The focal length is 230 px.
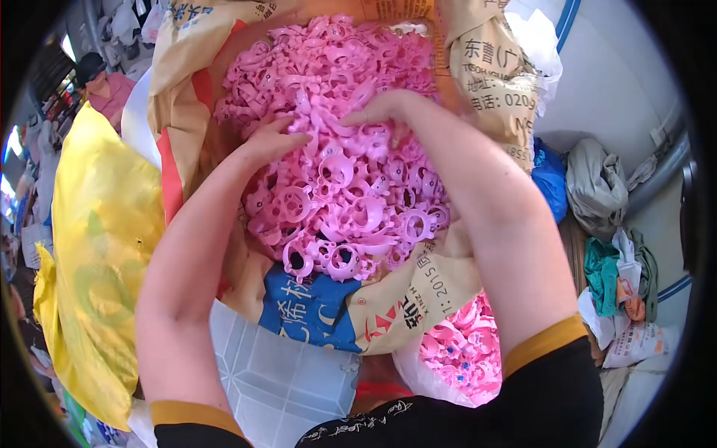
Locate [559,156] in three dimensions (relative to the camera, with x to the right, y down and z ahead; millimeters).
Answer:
(1432, -425, 1013)

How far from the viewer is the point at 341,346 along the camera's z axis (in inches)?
11.47

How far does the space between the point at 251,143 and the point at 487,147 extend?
0.967 feet

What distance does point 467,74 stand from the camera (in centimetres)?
20.9

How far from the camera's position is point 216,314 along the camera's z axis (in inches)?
14.94

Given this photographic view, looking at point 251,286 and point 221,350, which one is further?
point 221,350

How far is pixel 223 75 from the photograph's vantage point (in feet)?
1.275

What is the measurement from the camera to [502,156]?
16.7 centimetres

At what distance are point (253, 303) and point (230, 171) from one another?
0.169 m

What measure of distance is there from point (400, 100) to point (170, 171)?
332 mm

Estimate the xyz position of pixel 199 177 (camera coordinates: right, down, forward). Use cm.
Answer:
(-23.9, -6.5, 30.2)

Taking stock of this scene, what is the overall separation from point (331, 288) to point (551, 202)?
1.244 metres

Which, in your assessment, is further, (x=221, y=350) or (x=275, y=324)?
(x=221, y=350)

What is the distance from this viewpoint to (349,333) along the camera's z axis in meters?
0.319

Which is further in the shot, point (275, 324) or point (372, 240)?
point (372, 240)

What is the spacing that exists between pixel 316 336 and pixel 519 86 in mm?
409

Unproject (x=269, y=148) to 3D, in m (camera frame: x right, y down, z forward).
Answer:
(-0.114, -0.100, 0.300)

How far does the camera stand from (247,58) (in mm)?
412

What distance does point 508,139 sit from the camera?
0.686 ft

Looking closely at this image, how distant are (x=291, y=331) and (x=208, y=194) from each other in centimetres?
20.1

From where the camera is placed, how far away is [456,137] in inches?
8.00
